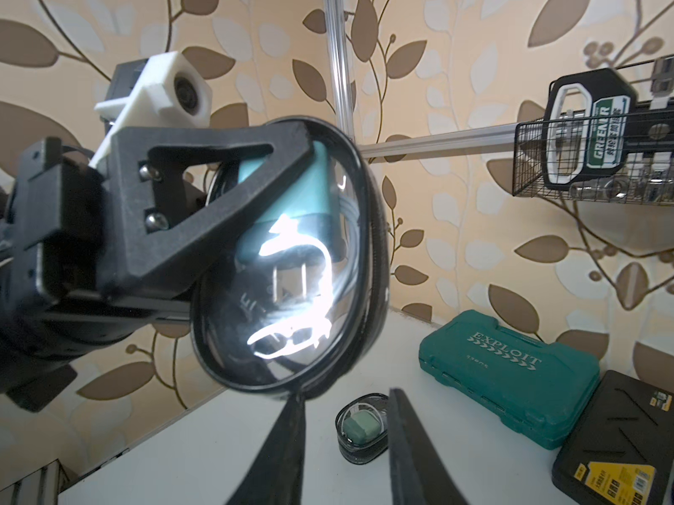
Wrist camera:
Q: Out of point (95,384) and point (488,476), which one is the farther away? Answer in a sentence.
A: In this photo, of point (95,384) and point (488,476), the more distant one is point (95,384).
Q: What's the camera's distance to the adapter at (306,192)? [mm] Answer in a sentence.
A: Measured from the camera, the adapter at (306,192) is 114 mm away.
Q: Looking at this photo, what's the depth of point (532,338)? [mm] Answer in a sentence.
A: The image puts point (532,338) at a depth of 551 mm.
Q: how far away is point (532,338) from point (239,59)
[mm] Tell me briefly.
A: Straight-line distance, point (239,59) to point (532,338): 796 mm.
